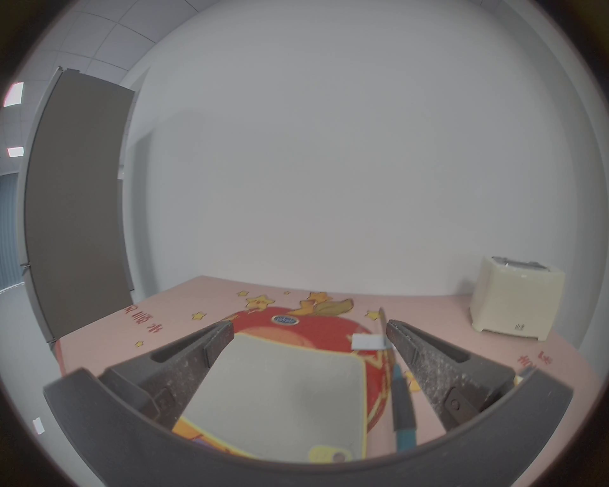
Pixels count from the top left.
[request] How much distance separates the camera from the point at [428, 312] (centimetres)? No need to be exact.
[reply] 37
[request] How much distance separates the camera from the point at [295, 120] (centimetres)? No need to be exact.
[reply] 46
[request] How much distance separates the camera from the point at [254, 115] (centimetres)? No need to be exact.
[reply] 49
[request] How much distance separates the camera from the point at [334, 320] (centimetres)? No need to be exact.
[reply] 37
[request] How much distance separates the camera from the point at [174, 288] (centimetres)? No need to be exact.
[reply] 49
